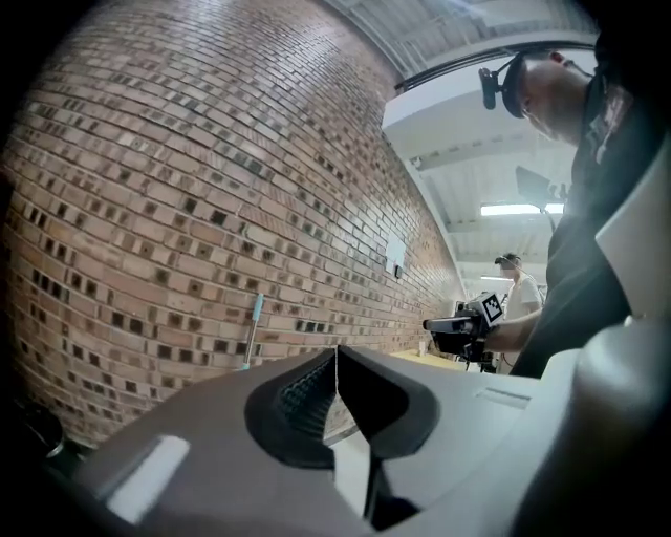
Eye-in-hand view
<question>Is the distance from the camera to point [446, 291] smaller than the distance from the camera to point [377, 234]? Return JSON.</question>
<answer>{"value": false}</answer>
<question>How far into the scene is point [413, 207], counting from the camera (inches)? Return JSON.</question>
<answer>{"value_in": 56.4}</answer>
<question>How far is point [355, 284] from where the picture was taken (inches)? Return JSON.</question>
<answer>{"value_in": 35.3}</answer>
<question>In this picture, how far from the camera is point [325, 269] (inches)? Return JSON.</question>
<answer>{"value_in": 29.7}</answer>
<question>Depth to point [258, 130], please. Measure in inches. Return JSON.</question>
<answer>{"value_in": 19.8}</answer>
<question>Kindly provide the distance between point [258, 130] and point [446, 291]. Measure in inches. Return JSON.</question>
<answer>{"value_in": 127.0}</answer>
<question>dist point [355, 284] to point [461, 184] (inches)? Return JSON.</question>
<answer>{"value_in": 88.1}</answer>
